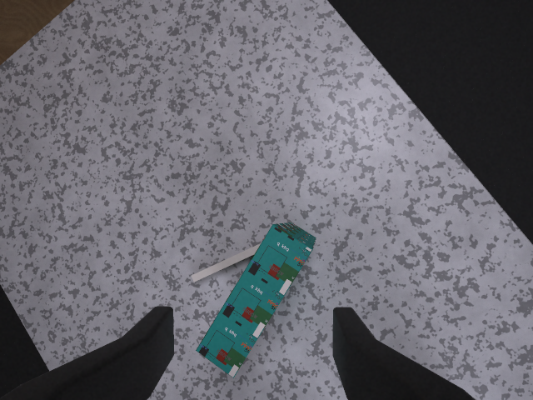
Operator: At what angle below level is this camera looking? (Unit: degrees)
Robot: 80
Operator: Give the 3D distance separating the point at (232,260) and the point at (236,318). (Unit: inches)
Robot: 8.1
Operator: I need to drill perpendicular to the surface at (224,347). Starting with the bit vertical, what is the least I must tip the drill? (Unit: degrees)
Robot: 0
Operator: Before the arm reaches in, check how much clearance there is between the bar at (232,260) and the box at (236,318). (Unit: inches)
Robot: 0.4
